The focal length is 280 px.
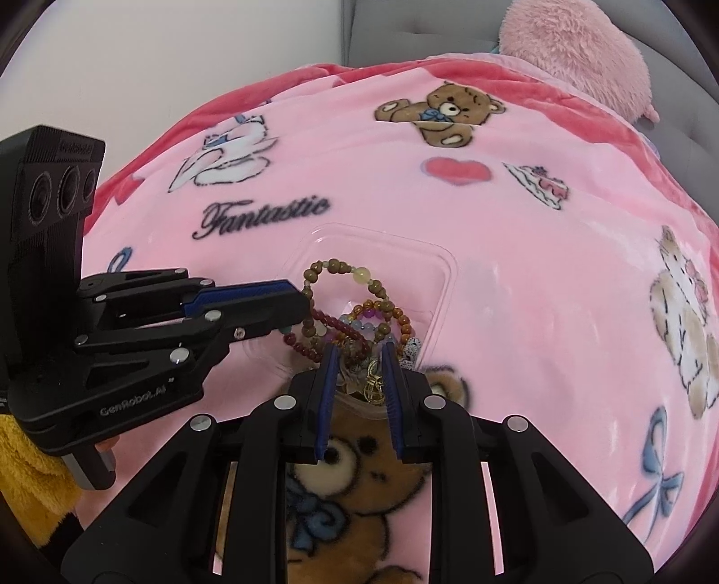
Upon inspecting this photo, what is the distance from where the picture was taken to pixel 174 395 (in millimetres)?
74

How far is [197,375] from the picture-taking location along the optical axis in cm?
8.0

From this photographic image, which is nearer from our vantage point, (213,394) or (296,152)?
(213,394)

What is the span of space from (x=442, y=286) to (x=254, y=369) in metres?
0.160

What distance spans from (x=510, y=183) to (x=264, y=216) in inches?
11.12

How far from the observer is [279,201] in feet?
0.951

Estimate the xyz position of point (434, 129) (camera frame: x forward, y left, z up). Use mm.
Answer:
(348, -112, 225)

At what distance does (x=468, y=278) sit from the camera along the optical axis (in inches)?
8.40

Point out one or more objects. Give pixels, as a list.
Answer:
- beaded bracelets (360, 310)
- clear tray (443, 274)

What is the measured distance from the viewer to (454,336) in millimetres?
189

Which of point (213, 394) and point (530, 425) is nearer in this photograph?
point (530, 425)

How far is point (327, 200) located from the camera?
28.2 centimetres

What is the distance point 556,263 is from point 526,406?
0.137 m

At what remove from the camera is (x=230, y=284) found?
239mm

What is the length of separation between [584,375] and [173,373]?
24.3 centimetres

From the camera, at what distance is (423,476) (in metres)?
0.135

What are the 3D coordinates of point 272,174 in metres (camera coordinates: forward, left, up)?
(0.321, 0.107, 0.138)

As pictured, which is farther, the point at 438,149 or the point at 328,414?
the point at 438,149
